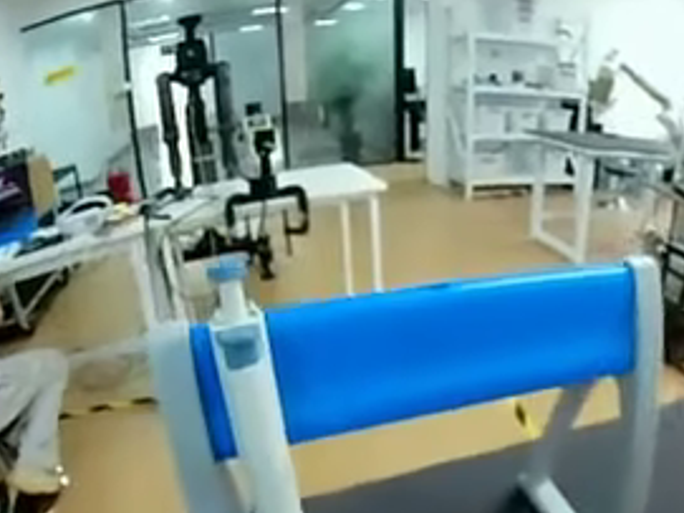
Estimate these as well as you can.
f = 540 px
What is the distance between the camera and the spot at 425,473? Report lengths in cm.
50.2 cm
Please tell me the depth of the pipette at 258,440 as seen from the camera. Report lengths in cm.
22.9 cm
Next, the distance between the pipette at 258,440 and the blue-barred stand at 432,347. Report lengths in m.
0.103 m
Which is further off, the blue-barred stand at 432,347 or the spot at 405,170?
The spot at 405,170
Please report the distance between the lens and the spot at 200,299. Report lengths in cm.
286.3 cm
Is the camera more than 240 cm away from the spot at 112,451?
No
